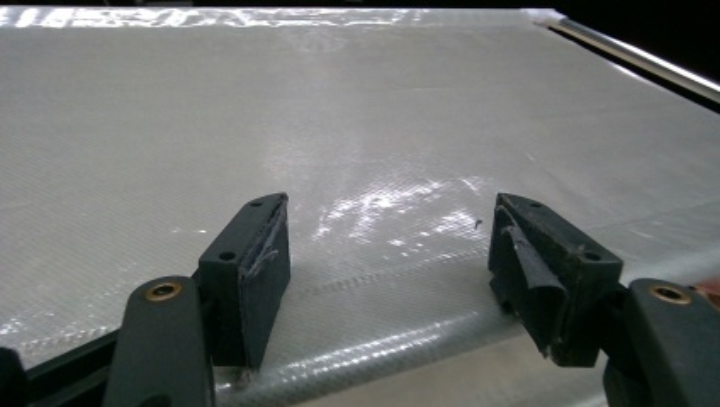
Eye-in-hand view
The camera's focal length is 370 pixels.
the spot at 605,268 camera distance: 6.9 cm
